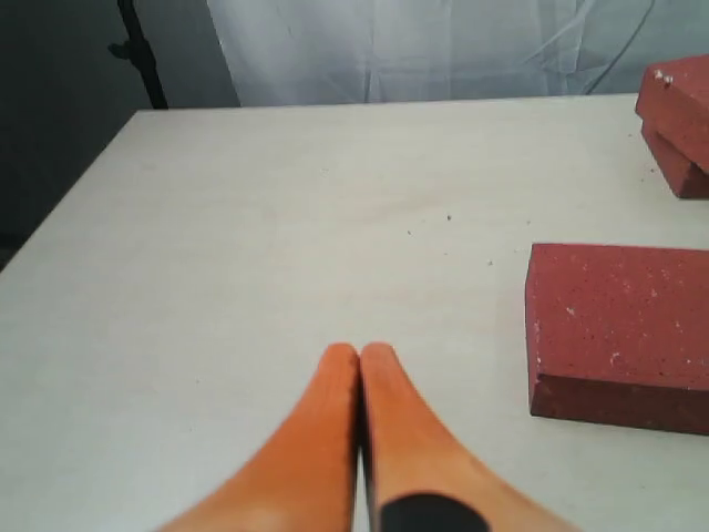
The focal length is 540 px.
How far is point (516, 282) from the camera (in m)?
0.444
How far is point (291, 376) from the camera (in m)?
0.398
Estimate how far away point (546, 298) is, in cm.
36.5
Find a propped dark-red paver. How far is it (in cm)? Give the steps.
Pixel: (618, 313)
Edge pixels: (617, 246), (617, 423)
Apparent span = 423 - 246 = 177 px
Actual span ≈ 12.3 cm
Depth = focal length × actual span / apparent span = 540 × 12.3 / 177 = 37.5 cm
